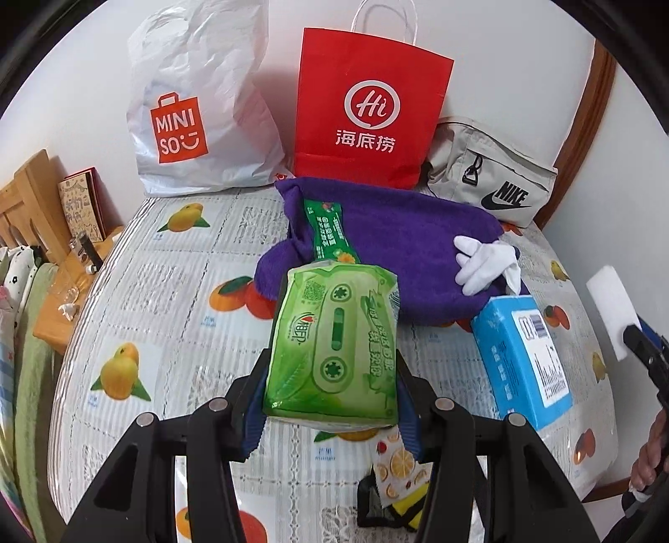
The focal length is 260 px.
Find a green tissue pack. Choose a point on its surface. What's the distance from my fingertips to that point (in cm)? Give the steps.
Where the fingertips would meet: pixel (329, 356), depth ≈ 13.1 cm
Green tissue pack: pixel (330, 379), depth ≈ 9.2 cm
Ahead = object depth − fingertip depth = 9.2 − 13.1 = -3.9 cm
Right of the fingertips ≈ 0.0 cm
Down from the fingertips ≈ -0.1 cm
Straight-line distance = √(ahead² + right² + down²) = √((-3.9)² + 0.0² + (-0.1)²) = 3.9 cm
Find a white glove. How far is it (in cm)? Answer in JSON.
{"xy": [481, 262], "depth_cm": 27.2}
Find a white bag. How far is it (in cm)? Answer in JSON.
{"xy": [200, 125], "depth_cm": 25.0}
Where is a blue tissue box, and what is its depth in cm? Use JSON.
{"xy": [526, 374], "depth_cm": 19.1}
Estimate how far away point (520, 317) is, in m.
0.23
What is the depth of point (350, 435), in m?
0.20
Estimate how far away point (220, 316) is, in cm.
25.1
